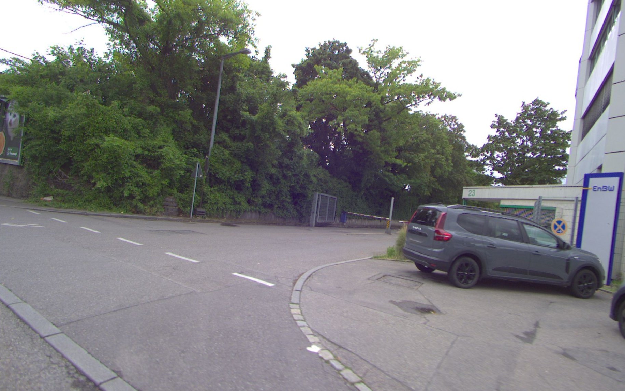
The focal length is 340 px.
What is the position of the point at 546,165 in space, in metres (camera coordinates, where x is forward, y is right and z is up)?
(30.96, 21.55, 2.65)

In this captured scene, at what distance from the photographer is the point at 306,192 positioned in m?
23.7

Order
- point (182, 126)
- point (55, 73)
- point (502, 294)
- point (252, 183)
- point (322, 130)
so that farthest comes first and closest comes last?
point (322, 130) → point (252, 183) → point (182, 126) → point (55, 73) → point (502, 294)

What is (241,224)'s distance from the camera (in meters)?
17.3

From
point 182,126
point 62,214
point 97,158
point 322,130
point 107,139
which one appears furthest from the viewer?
point 322,130

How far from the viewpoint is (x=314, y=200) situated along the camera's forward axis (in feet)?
77.7

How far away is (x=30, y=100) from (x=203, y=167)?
6970 mm

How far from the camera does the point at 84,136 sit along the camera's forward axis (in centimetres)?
1352

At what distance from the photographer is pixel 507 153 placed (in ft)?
104

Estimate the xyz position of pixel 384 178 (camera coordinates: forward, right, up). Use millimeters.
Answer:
(33991, 7288, 1605)

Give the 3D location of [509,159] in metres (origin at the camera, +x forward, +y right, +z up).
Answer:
(29.68, 17.40, 3.01)

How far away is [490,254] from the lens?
6.93 m

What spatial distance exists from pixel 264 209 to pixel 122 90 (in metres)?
9.41

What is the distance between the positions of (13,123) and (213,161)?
26.6 ft

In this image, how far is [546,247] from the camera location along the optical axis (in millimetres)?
7216

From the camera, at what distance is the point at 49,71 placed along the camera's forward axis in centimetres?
1495

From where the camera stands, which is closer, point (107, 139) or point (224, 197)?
point (107, 139)

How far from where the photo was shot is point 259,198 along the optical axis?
779 inches

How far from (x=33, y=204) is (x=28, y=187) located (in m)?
1.47

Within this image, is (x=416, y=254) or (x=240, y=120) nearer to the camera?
(x=416, y=254)

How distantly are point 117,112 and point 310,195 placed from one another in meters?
12.9

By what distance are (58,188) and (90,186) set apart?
3.81 ft
